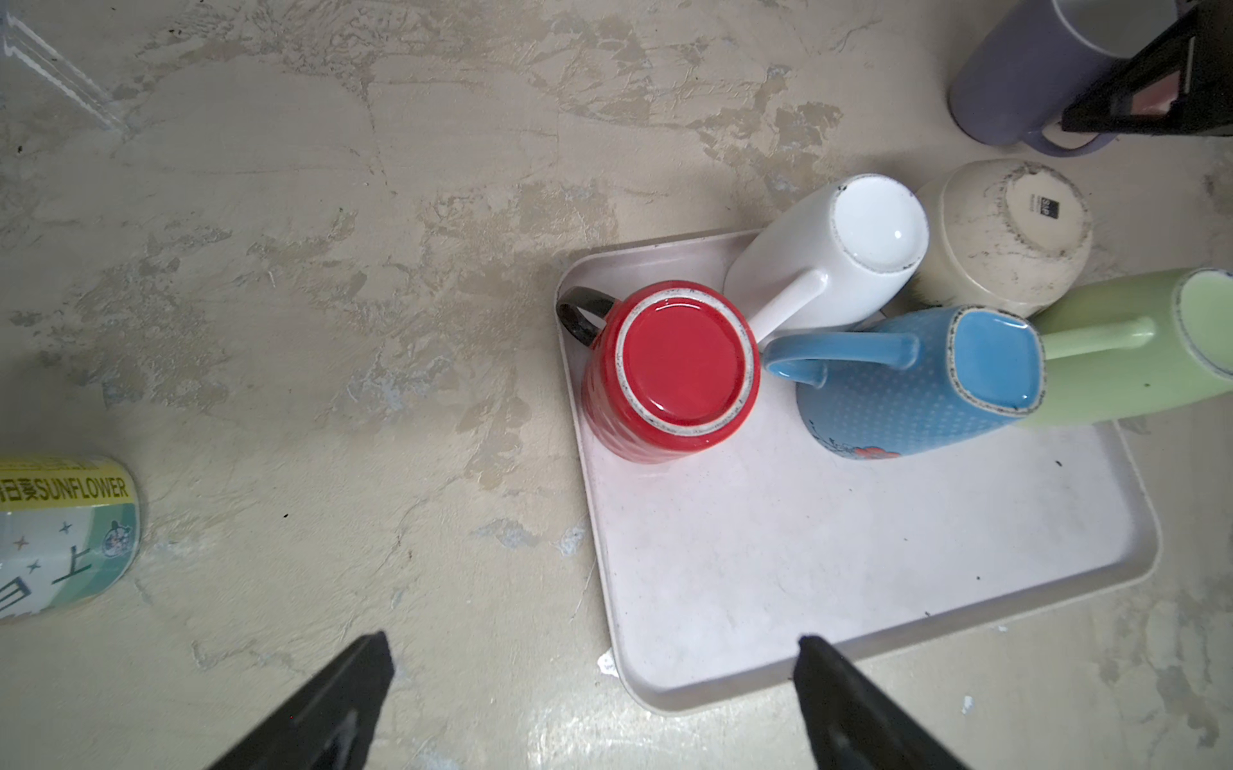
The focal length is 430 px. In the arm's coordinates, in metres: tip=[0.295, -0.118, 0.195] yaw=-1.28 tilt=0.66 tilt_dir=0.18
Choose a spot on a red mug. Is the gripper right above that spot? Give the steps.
Red mug: pixel (673, 373)
Going straight down, the gripper lands at: (572, 516)
Offset right in the picture ≈ 0.044 m
Offset up in the picture ≈ 0.069 m
Picture right, in the arm's axes = (cos(yaw), sin(yaw)) = (cos(-1.28), sin(-1.28)) = (0.287, -0.958)
Picture up, in the arm's axes = (-sin(yaw), cos(yaw)) = (0.958, 0.287)
Move = offset right × picture right + offset up × picture up = 0.044 × (0.287, -0.958) + 0.069 × (0.958, 0.287) = (0.079, -0.022) m
New position = tip + move = (0.295, -0.118) + (0.079, -0.022) = (0.374, -0.140) m
Distance to move = √(0.079² + (-0.022)²) = 0.082 m
Lined up (within 0.02 m)? 0.082 ≥ 0.02, so no
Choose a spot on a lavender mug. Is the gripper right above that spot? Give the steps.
Lavender mug: pixel (1014, 81)
Going straight down, the gripper lands at: (572, 516)
Offset right in the picture ≈ 0.316 m
Offset up in the picture ≈ 0.280 m
Picture right, in the arm's axes = (cos(yaw), sin(yaw)) = (cos(-1.28), sin(-1.28)) = (0.287, -0.958)
Picture up, in the arm's axes = (-sin(yaw), cos(yaw)) = (0.958, 0.287)
Move = offset right × picture right + offset up × picture up = 0.316 × (0.287, -0.958) + 0.280 × (0.958, 0.287) = (0.359, -0.222) m
New position = tip + move = (0.295, -0.118) + (0.359, -0.222) = (0.654, -0.340) m
Distance to move = √(0.359² + (-0.222)²) = 0.422 m
Lined up (within 0.02 m)? 0.422 ≥ 0.02, so no
